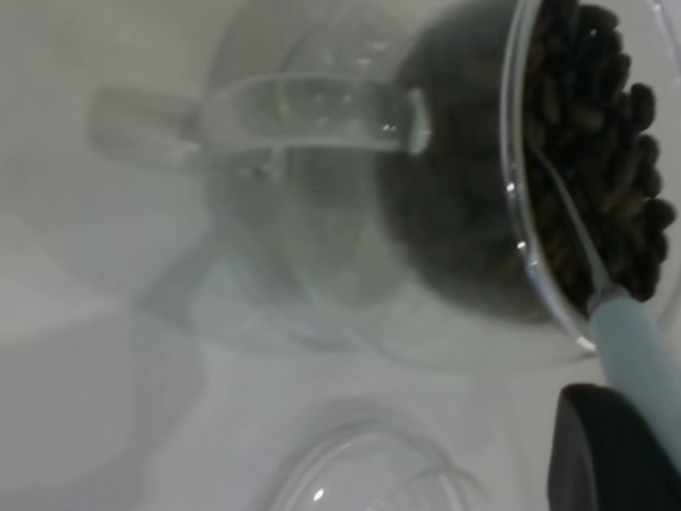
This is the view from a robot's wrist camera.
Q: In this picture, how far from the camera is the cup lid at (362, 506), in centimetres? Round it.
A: about 24 cm
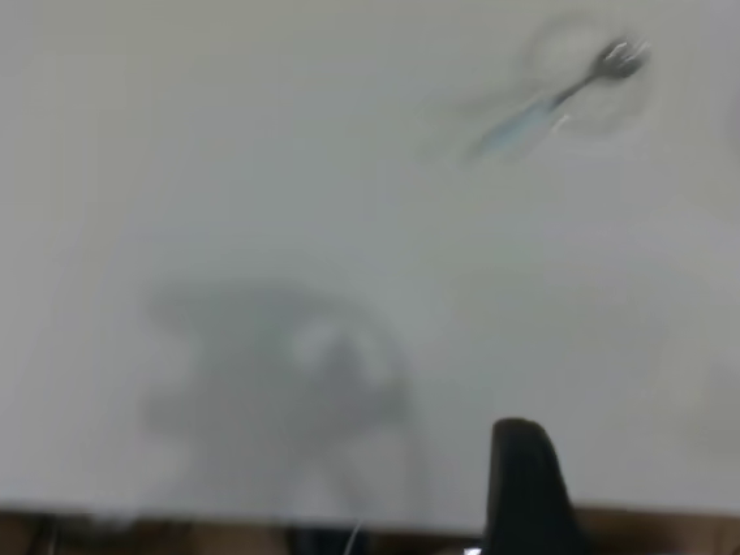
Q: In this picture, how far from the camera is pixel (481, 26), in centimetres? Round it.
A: about 56 cm
